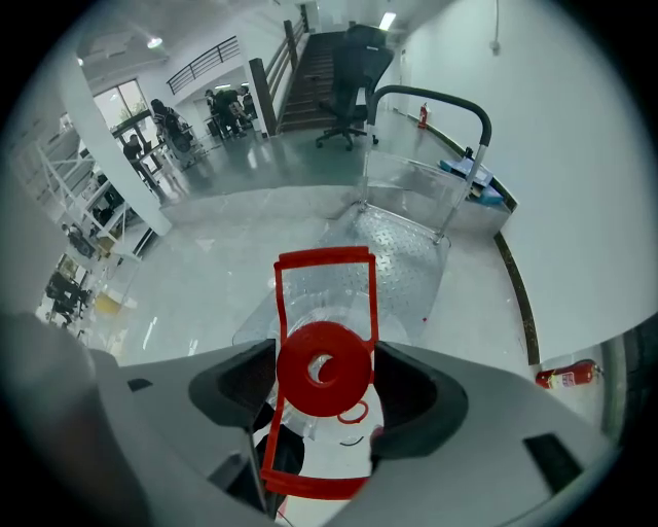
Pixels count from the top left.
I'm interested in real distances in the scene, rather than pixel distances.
line length the spot at pixel (437, 240) to the spot at pixel (258, 183) = 51.3 inches
the spot at pixel (392, 270) camera depth = 27.1 inches
closer one (the spot at pixel (437, 240), the spot at pixel (258, 183)) = the spot at pixel (437, 240)
